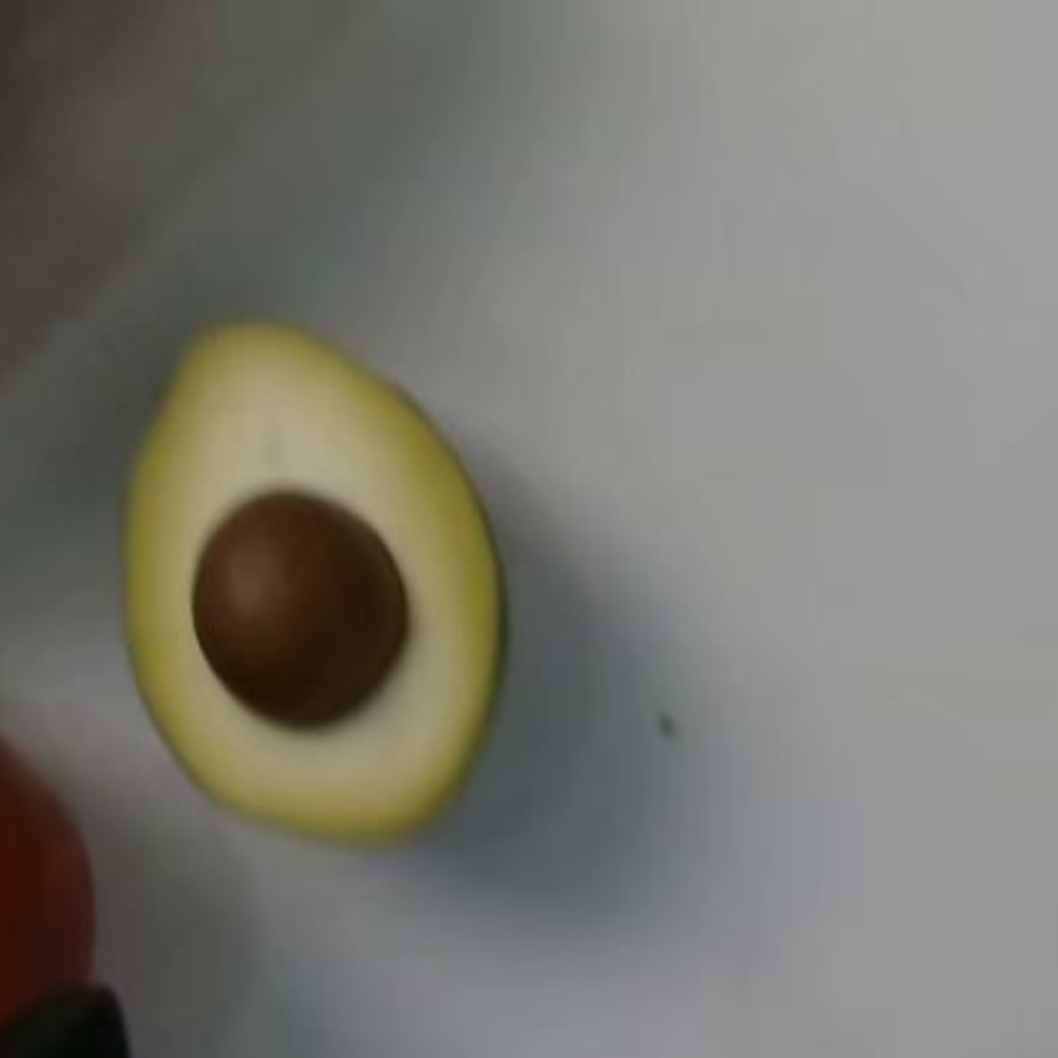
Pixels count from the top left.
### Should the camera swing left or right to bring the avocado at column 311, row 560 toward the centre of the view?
left

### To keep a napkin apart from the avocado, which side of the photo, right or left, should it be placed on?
right

